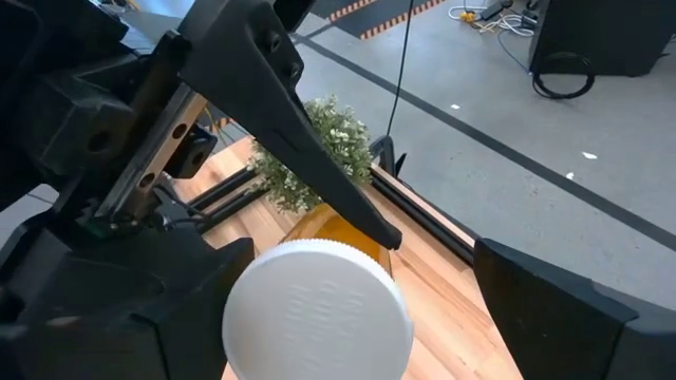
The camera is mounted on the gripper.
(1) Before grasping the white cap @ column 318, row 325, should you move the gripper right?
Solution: no
